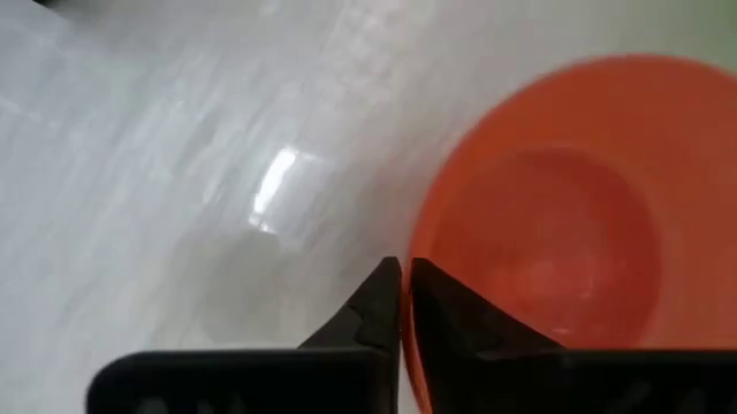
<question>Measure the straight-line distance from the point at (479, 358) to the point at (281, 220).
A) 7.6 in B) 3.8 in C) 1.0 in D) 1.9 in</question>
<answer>B)</answer>
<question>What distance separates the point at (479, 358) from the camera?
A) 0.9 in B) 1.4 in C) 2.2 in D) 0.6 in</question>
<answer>C)</answer>
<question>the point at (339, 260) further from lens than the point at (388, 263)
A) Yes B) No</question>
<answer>A)</answer>
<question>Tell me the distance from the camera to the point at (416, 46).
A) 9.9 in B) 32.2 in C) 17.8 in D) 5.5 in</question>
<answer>D)</answer>
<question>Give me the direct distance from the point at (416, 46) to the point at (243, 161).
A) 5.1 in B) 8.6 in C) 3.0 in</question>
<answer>C)</answer>
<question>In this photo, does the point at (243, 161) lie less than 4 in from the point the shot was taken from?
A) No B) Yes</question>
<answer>A)</answer>
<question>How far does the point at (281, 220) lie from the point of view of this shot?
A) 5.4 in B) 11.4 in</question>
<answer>A)</answer>
